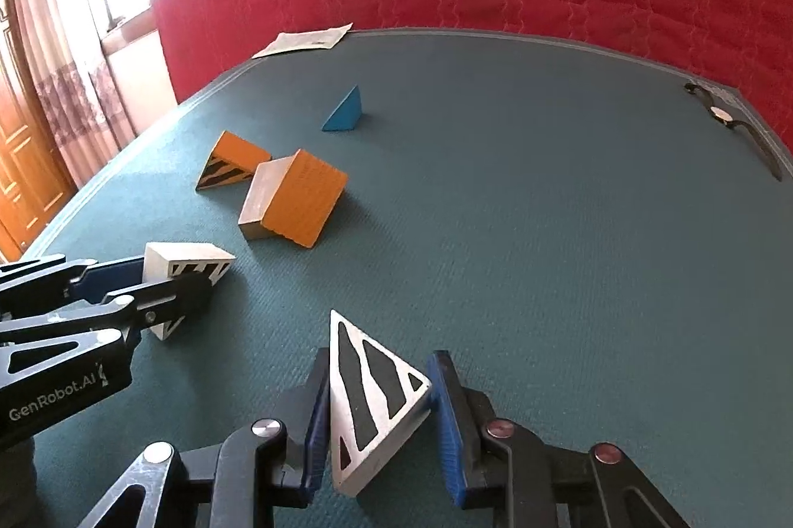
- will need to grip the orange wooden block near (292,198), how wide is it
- roughly 4.4 centimeters
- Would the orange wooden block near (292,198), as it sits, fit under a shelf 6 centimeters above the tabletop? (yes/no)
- yes
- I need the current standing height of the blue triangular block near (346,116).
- It's 2.1 centimeters tall.
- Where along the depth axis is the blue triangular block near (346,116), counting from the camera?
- Its depth is about 25.3 centimeters.
